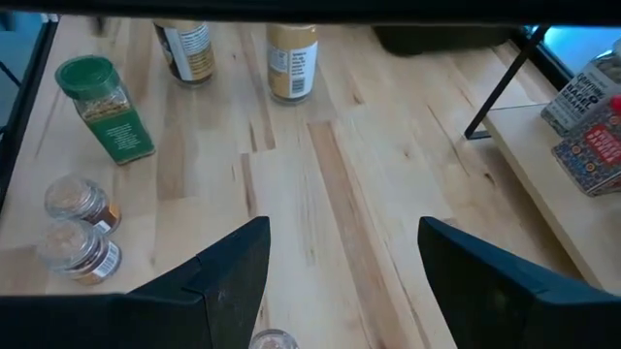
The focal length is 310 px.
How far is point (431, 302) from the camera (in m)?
0.295
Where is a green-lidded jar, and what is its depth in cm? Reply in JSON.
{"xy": [89, 81], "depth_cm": 26.1}
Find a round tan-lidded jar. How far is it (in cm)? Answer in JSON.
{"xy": [292, 39], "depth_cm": 32.9}
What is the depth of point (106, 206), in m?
0.283
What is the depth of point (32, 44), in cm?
43.1
